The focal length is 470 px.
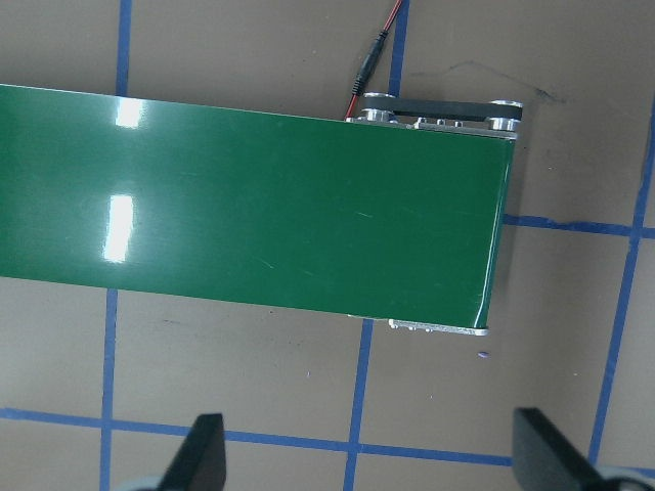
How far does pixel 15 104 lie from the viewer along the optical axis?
1.177 ft

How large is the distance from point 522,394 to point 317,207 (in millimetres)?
281

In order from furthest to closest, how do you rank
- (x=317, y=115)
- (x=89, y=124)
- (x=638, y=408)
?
(x=638, y=408), (x=317, y=115), (x=89, y=124)

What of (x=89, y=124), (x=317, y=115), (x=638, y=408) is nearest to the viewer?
(x=89, y=124)

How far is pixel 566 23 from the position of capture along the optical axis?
413 mm

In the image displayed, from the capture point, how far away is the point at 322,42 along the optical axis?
416 millimetres

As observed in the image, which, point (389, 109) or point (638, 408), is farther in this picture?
point (638, 408)

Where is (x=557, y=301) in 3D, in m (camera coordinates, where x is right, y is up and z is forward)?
(0.214, -0.054, 0.449)

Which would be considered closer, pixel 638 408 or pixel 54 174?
pixel 54 174

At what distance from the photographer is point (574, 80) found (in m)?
0.42

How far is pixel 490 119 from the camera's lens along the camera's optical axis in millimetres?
358

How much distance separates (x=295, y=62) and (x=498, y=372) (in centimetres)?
34.8

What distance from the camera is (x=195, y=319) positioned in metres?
0.45

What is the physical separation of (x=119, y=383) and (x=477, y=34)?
18.37 inches

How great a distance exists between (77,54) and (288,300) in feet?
0.95

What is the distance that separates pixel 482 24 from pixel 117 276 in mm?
376

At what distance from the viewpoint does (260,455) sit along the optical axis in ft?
1.55

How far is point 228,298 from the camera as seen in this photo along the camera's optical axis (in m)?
0.38

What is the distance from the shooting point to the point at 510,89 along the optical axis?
421 mm

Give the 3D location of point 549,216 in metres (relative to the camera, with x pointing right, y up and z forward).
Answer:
(0.201, 0.026, 0.437)

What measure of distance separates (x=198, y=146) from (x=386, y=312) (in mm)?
196

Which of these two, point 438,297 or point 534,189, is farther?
point 534,189

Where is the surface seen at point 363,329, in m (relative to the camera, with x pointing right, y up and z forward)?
(0.031, -0.081, 0.454)
